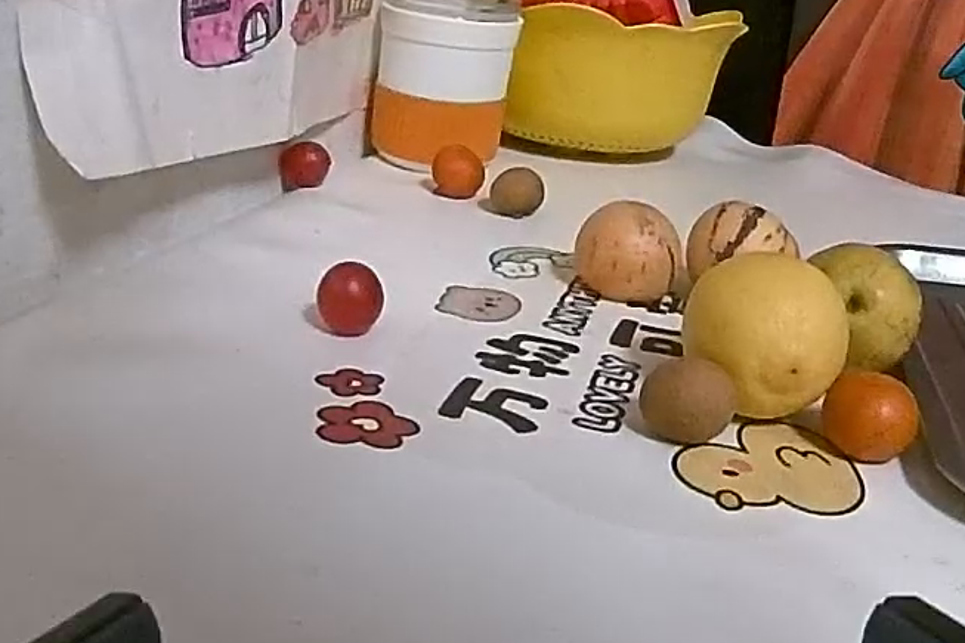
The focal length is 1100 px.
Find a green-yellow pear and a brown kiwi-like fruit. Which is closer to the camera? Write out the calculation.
Green-yellow pear: pixel (872, 303), depth ≈ 38.1 cm
Brown kiwi-like fruit: pixel (683, 395), depth ≈ 33.9 cm
Comparison: 33.9 < 38.1
Closer to the camera: brown kiwi-like fruit
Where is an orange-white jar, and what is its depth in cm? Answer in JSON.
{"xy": [439, 92], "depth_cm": 62.0}
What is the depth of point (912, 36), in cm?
101.8
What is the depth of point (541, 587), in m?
0.26
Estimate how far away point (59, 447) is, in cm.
28.5
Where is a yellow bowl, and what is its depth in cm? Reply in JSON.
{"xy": [621, 84], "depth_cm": 68.2}
